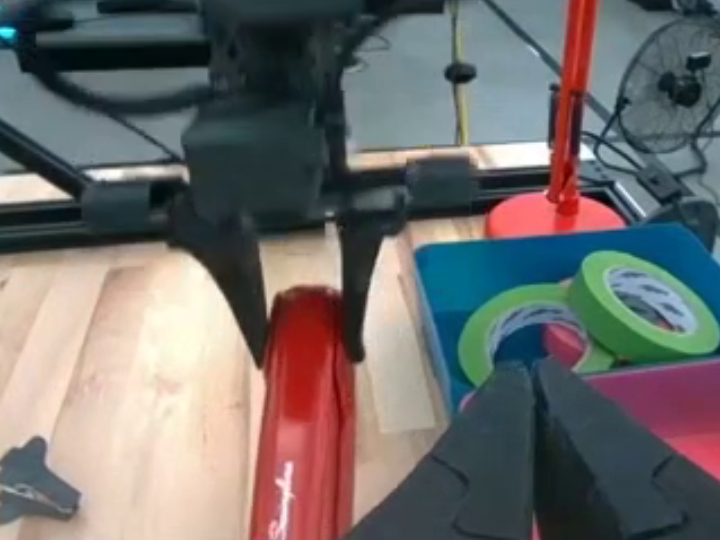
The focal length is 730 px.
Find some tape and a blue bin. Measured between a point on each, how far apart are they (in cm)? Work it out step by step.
Tape: pixel (646, 319), depth ≈ 55.2 cm
Blue bin: pixel (466, 272), depth ≈ 63.4 cm
Offset in the image plane ≈ 14.0 cm
Depth offset = 63.4 − 55.2 = 8.2 cm
Distance = √(offset in the image plane² + depth offset²) = √(14.0² + 8.2²) = 16.2 cm
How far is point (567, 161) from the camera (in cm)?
72.0
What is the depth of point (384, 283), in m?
0.70
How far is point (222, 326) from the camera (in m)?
0.63
